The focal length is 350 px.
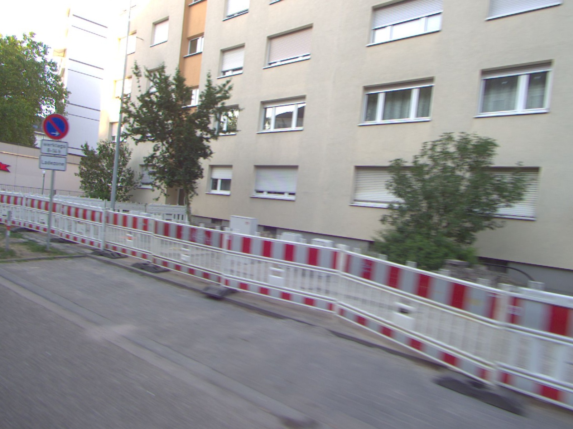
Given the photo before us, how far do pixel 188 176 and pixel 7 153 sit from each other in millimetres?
24967

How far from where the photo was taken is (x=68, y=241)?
368 inches

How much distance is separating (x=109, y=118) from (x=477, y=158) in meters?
23.3

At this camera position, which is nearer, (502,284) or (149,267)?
(149,267)

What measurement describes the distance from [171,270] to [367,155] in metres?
8.16

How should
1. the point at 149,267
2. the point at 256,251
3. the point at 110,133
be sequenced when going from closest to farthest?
the point at 256,251 → the point at 149,267 → the point at 110,133

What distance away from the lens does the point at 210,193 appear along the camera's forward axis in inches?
700

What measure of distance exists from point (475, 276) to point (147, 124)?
11.5 metres

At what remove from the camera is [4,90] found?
37383 mm

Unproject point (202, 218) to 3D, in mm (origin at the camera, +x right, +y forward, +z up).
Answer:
(-4233, 17908, -189)

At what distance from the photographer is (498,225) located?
32.6 feet

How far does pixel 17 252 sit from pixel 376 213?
10104mm

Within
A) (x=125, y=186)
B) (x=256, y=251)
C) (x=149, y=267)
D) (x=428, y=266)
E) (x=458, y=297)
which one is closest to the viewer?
(x=458, y=297)

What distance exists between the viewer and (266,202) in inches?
599

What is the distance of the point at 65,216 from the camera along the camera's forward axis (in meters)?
9.38

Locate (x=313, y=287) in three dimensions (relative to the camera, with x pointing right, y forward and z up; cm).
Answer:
(56, 733, -148)

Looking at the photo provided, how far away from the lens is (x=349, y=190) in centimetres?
1284

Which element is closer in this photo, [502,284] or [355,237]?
[502,284]

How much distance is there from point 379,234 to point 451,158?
2.66 meters

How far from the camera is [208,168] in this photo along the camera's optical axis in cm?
1770

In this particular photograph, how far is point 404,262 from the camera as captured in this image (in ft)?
26.6

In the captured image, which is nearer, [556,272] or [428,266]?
[428,266]

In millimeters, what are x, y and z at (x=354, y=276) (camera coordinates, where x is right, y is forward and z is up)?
(917, 4761, -807)
